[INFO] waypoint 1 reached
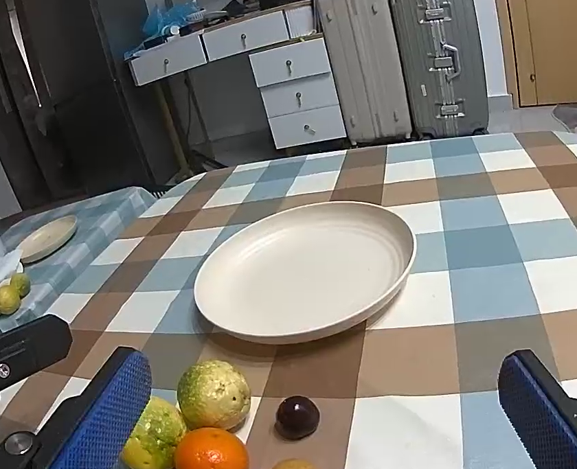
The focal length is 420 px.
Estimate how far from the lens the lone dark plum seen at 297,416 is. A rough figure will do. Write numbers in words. Twenty-three centimetres
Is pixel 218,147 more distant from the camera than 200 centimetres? Yes
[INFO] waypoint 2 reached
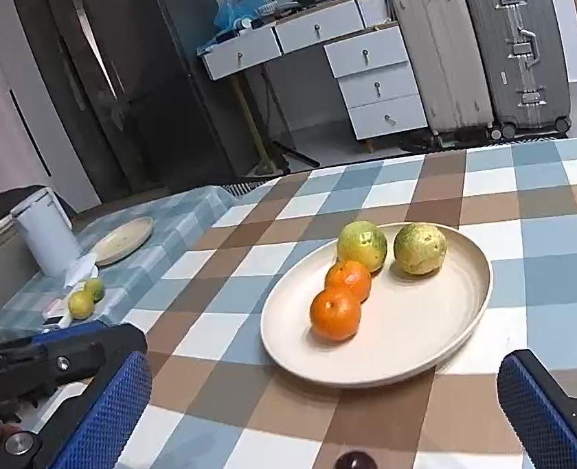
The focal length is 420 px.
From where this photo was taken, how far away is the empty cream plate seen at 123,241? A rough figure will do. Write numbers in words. One hundred two centimetres
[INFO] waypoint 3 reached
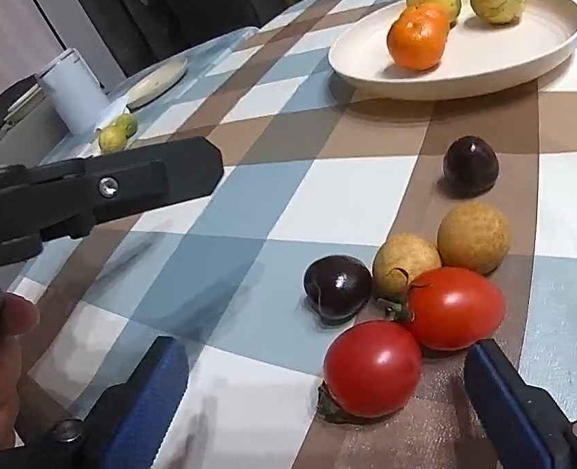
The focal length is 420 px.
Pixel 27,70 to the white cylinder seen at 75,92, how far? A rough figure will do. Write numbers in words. Two hundred fifty-three centimetres
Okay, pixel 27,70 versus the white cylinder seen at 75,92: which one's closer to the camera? The white cylinder seen at 75,92
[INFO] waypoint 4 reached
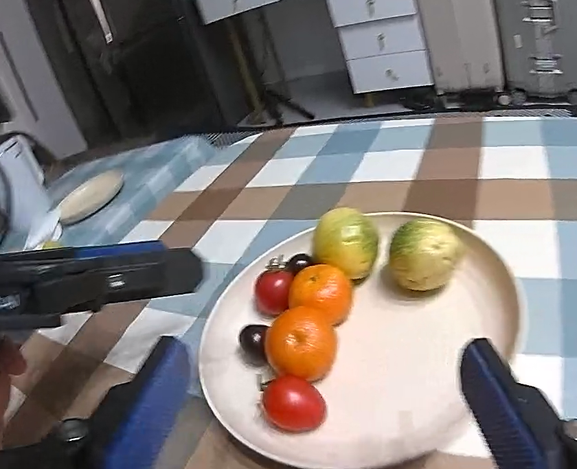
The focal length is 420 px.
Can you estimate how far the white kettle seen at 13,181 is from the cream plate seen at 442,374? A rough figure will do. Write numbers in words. One hundred twelve centimetres
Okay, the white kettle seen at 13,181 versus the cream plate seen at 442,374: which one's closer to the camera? The cream plate
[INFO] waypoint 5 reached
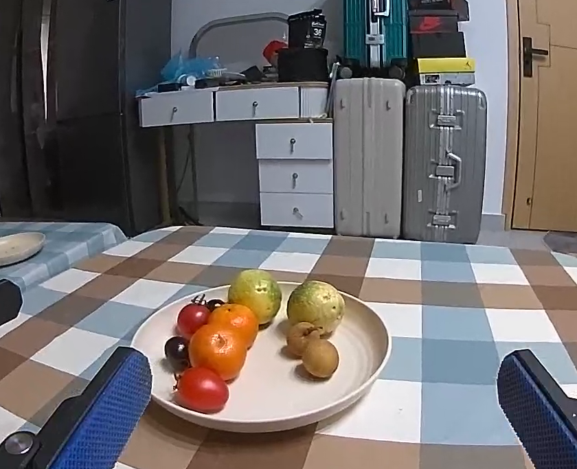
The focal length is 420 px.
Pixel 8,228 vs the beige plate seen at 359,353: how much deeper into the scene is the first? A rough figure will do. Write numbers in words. Eighty centimetres
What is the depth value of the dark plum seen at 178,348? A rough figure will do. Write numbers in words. Thirty centimetres
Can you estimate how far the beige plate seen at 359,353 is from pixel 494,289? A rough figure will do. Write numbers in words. Twenty-one centimetres
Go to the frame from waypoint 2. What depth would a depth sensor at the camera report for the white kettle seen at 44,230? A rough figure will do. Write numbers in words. One hundred six centimetres
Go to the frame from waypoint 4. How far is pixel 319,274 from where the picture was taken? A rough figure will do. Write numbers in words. Twenty-seven centimetres
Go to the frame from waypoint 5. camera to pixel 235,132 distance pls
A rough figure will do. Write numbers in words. Two hundred thirty-nine centimetres
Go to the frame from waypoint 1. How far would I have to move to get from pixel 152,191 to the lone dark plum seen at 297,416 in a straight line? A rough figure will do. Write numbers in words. Two hundred twenty centimetres
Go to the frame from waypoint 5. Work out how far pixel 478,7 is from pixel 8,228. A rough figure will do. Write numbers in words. Two hundred thirty-five centimetres
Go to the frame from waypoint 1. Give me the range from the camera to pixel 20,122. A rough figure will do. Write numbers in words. Two hundred thirty-four centimetres
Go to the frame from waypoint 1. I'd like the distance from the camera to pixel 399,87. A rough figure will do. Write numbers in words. One hundred seventy-one centimetres
